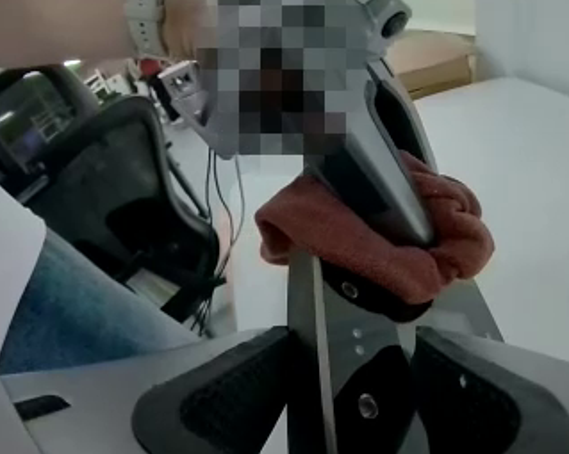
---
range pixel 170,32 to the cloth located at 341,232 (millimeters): 154
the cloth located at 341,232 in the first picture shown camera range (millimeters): 117
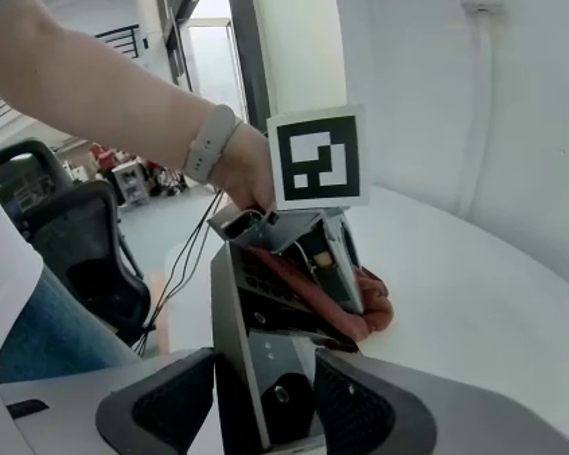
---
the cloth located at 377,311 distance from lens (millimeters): 187
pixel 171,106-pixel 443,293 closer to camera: pixel 171,106
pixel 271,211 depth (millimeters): 148
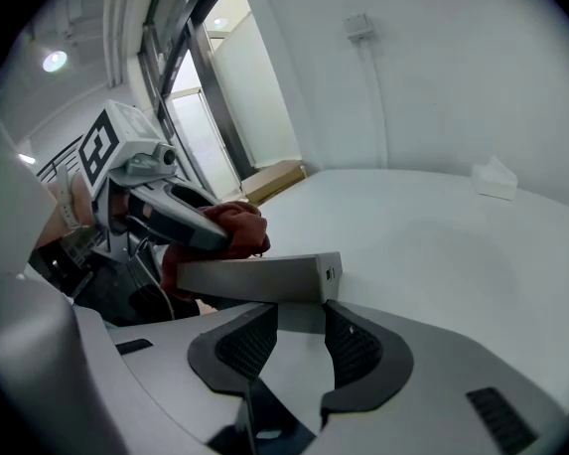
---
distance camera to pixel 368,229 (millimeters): 255
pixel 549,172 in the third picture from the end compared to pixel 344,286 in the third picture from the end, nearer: pixel 344,286 in the third picture from the end
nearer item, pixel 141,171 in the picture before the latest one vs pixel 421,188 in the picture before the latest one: pixel 421,188 in the picture before the latest one
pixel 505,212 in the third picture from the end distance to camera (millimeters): 215
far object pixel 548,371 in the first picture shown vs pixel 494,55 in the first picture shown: pixel 494,55 in the first picture shown
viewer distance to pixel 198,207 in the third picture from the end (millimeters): 1091
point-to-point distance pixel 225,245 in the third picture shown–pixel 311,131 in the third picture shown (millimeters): 618
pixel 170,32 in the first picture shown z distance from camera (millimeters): 139
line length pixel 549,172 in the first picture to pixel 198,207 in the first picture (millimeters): 1091
